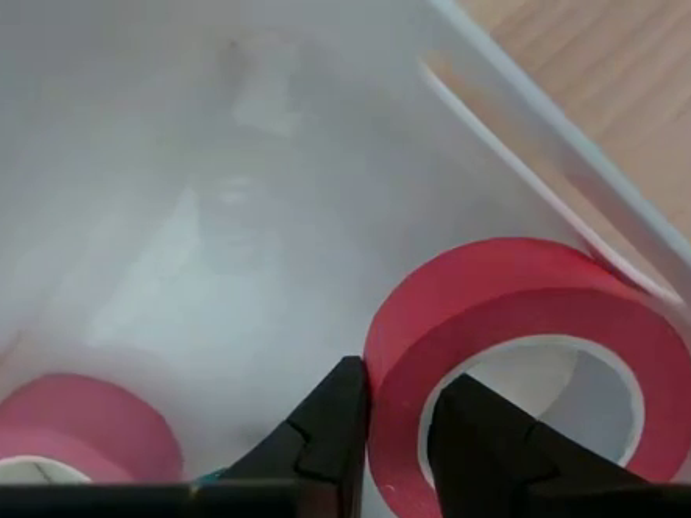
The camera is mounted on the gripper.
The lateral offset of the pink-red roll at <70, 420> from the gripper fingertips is 9.0 cm left.
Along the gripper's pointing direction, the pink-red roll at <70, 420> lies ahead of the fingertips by 2.8 cm.
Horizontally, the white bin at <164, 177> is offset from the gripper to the left.
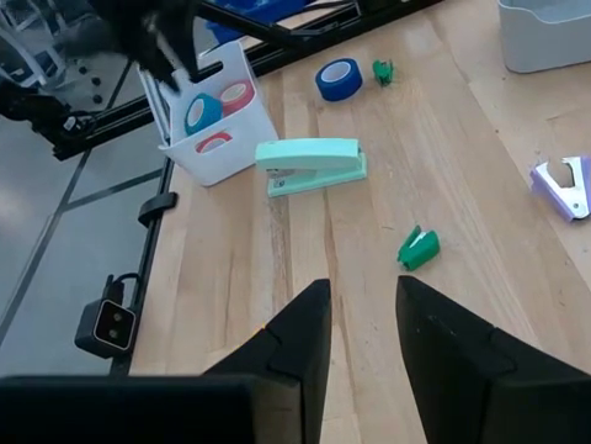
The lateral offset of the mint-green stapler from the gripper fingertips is 2.6 cm left.
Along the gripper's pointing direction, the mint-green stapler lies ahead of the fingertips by 32.5 cm.
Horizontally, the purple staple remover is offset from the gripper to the right.
